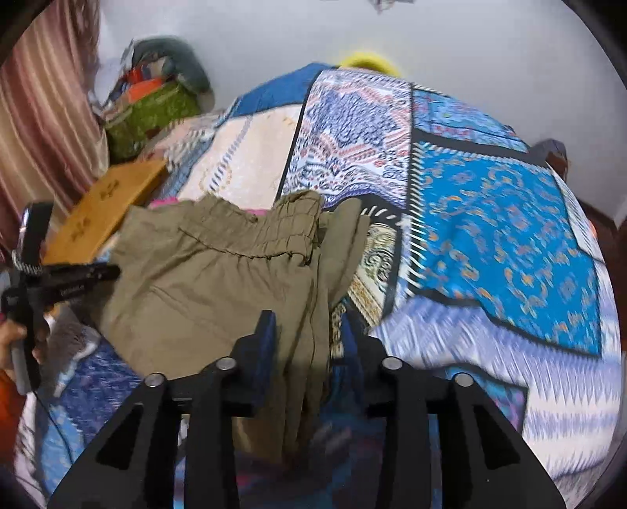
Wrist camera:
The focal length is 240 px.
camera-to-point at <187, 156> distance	38 centimetres.
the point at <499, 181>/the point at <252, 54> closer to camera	The point at <499, 181>.
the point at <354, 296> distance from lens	15 centimetres.
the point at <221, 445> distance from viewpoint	4 centimetres.
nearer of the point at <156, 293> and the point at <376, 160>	The point at <156, 293>.
